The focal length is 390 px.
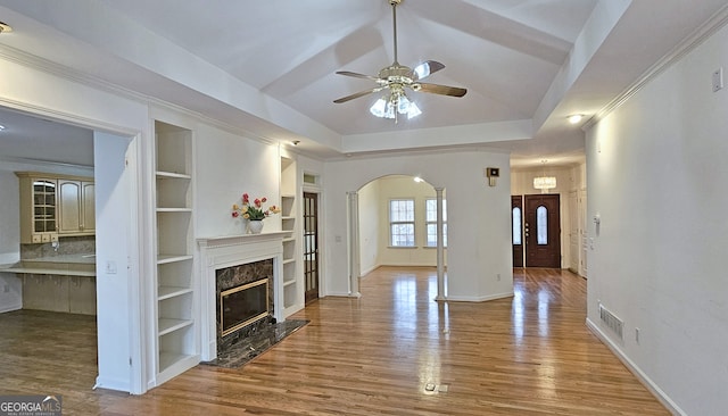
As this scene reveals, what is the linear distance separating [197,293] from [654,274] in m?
4.37

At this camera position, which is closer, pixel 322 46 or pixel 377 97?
pixel 322 46

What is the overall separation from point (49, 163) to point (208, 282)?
5470 mm

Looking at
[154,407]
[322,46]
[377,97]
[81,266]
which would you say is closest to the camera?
[154,407]

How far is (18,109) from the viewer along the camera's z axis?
8.61ft

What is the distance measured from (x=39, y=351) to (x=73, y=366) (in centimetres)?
86

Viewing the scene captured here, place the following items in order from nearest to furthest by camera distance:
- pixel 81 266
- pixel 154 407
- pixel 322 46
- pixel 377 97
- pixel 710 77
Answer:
pixel 710 77 → pixel 154 407 → pixel 322 46 → pixel 377 97 → pixel 81 266

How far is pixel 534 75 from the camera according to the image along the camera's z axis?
13.9 feet

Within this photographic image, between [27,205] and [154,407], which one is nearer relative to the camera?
[154,407]

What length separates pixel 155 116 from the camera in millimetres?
3727

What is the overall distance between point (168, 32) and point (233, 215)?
7.62ft

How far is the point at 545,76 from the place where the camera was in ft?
13.8

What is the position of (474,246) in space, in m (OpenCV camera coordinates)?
(1.96, 0.67, 6.86)

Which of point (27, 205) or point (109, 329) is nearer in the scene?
point (109, 329)

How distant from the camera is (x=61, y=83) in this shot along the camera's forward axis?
288 cm

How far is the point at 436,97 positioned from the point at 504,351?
335cm

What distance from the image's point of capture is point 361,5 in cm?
331

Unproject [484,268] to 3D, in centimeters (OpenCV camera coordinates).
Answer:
(213, 108, 691)

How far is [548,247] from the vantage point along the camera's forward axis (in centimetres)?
1055

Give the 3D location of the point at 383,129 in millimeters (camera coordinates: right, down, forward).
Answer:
(337, -1340, 6578)

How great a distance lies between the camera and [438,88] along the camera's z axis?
311 centimetres

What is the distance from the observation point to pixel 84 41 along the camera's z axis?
2.46 meters

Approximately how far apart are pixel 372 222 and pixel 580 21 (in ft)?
28.6
